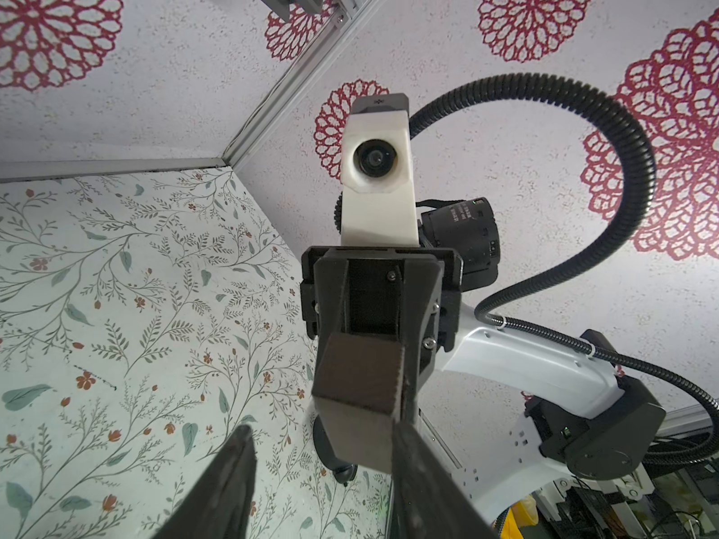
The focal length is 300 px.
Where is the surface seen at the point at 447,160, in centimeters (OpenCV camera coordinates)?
(17.7, -21.5, 65.5)

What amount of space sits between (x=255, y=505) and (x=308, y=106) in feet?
2.321

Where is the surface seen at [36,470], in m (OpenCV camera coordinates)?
(-0.275, 0.161, 0.228)

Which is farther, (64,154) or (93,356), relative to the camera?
(64,154)

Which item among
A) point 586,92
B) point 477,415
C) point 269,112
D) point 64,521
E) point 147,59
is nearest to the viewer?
point 586,92

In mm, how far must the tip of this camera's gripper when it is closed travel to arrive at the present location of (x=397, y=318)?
110

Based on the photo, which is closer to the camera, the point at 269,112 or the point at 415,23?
the point at 415,23

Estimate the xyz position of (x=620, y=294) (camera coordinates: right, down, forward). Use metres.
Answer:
(0.530, 0.048, 0.686)

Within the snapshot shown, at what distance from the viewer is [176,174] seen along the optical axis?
0.538m

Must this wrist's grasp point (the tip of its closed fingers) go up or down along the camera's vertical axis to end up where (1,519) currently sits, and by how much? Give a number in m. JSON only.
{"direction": "down", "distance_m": 0.130}

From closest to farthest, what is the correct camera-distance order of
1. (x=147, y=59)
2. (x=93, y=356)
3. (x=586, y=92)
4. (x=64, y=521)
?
(x=586, y=92) → (x=64, y=521) → (x=93, y=356) → (x=147, y=59)

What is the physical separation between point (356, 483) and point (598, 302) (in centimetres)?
60.6

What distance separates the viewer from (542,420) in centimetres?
41.0

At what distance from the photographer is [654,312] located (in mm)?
684

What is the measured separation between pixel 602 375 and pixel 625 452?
3.60 inches

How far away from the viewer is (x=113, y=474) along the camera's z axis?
26.9 centimetres

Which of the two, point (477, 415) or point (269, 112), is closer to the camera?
point (269, 112)

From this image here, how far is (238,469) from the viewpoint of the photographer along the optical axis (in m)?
0.073

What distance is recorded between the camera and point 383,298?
0.193m

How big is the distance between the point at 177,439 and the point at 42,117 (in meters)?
0.408

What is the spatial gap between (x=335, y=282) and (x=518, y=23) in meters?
0.666

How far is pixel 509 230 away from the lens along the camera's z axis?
2.235 feet

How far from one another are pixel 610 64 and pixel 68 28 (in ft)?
2.618

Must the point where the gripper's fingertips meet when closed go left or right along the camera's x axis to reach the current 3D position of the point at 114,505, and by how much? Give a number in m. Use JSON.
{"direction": "left", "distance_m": 0.217}

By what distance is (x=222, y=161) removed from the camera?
27.69 inches

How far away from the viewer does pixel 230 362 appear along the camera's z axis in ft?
1.435

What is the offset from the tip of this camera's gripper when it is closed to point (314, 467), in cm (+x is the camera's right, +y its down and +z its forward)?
(-6.3, 24.0, 37.6)
